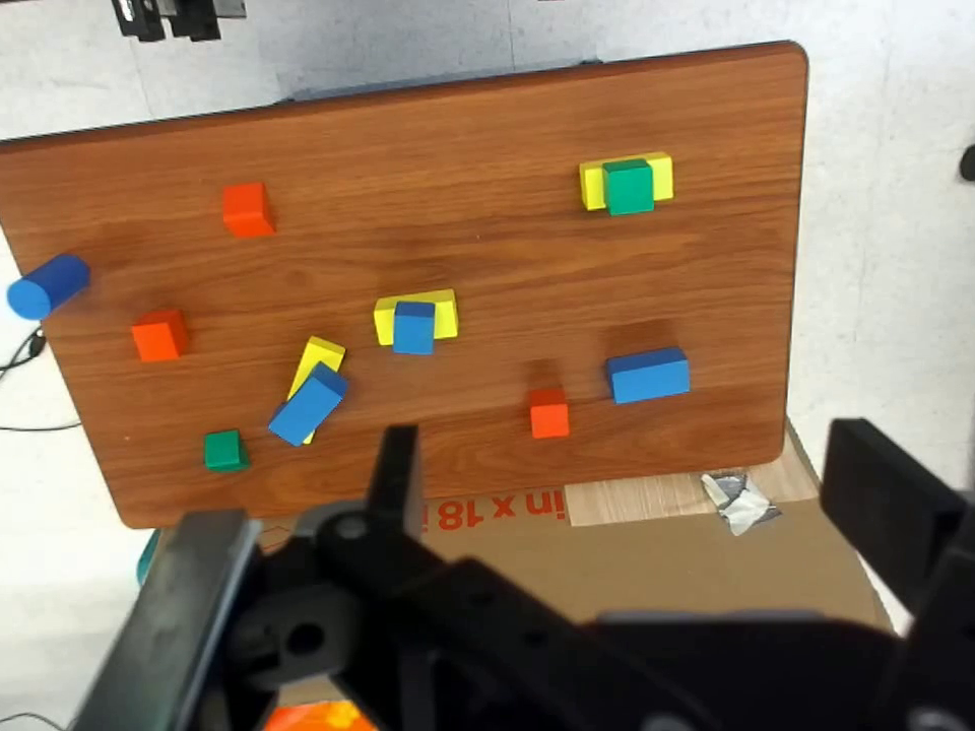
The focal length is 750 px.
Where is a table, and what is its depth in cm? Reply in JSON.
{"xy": [500, 222], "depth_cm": 55.5}
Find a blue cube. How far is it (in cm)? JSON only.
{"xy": [413, 329], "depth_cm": 52.0}
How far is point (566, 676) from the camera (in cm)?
7.7
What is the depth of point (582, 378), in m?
0.61
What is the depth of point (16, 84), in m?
1.15
